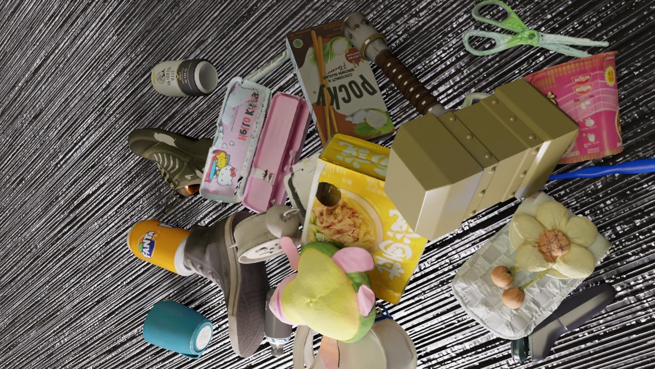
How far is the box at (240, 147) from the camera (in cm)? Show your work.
Edge pixels: (253, 80), (217, 201)
True size across the view ≈ 20.5 cm
Apparent size = √((253 − 217)² + (201 − 80)²) = 126 px
Focal length ≈ 470 px
Depth = focal length × true size / apparent size = 470 × 20.5 / 126 = 76.5 cm
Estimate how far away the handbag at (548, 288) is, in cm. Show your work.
Edge pixels: (597, 229), (496, 336)
True size across the view ≈ 17.1 cm
Apparent size = √((597 − 496)² + (336 − 229)²) = 147 px
Depth = focal length × true size / apparent size = 470 × 17.1 / 147 = 54.7 cm
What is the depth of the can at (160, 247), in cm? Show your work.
Edge pixels: (131, 251), (193, 271)
True size across the view ≈ 12.1 cm
Apparent size = √((193 − 131)² + (271 − 251)²) = 65 px
Depth = focal length × true size / apparent size = 470 × 12.1 / 65 = 87.5 cm
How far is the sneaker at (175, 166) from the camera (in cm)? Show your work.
Edge pixels: (128, 145), (206, 161)
True size across the view ≈ 14.2 cm
Apparent size = √((206 − 128)² + (161 − 145)²) = 80 px
Depth = focal length × true size / apparent size = 470 × 14.2 / 80 = 83.4 cm
